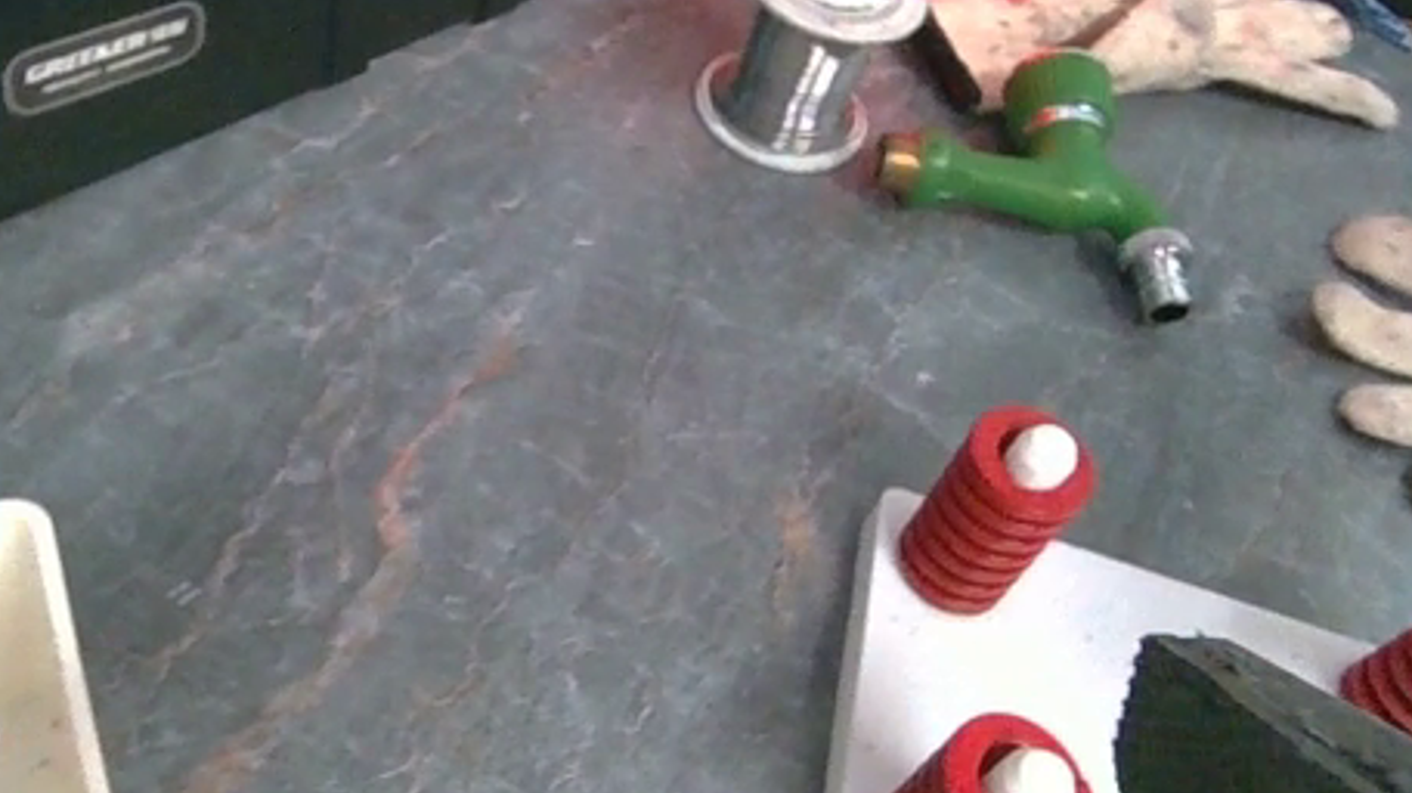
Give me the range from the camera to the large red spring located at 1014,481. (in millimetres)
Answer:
About 283 mm.
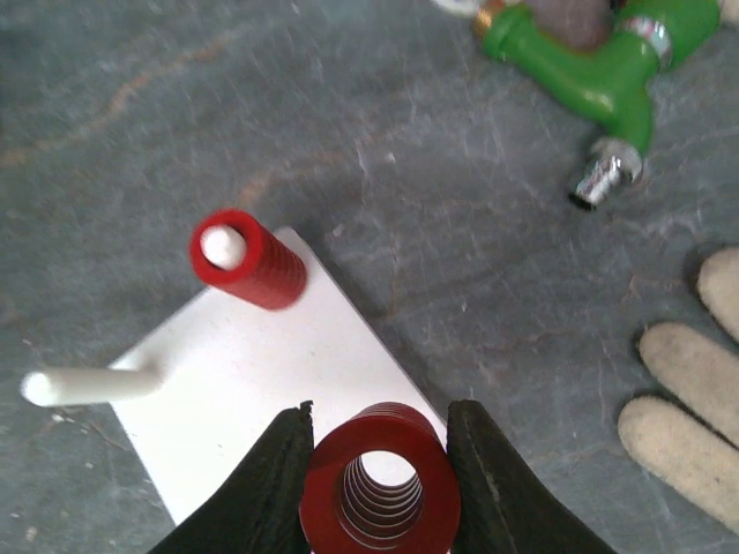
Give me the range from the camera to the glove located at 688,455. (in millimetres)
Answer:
About 173 mm.
